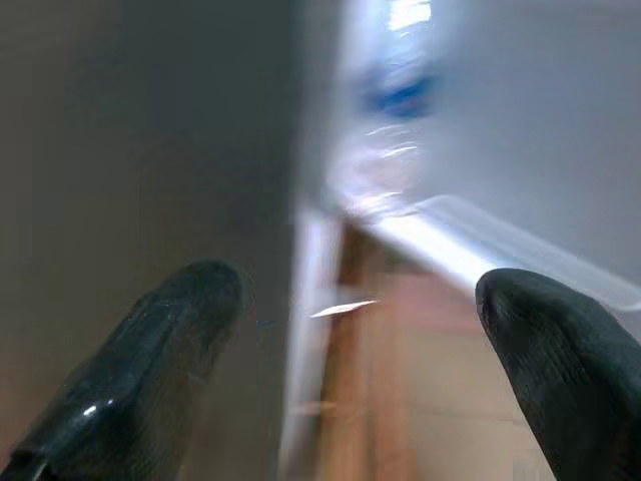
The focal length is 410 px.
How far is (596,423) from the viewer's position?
0.201 ft

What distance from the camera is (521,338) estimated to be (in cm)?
8.2

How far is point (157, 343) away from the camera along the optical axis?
65mm

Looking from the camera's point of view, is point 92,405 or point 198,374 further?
point 198,374

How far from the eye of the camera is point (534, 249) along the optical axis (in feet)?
1.179

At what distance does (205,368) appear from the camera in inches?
3.23

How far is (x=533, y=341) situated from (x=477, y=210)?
331 millimetres

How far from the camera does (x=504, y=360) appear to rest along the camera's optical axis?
0.299 ft

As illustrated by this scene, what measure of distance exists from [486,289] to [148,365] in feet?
0.245

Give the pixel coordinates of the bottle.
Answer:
[395, 120]

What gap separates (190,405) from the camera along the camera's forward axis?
2.94 inches

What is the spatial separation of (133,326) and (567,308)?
0.075 meters

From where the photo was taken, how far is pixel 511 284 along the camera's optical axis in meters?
0.088

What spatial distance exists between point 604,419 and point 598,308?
0.020m

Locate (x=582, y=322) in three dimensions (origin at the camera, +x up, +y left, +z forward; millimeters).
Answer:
(-13, -43, 68)

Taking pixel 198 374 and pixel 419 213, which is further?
pixel 419 213

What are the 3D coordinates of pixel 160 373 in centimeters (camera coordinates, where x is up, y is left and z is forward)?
(-2.0, 2.6, 6.4)

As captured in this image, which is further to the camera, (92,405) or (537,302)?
(537,302)
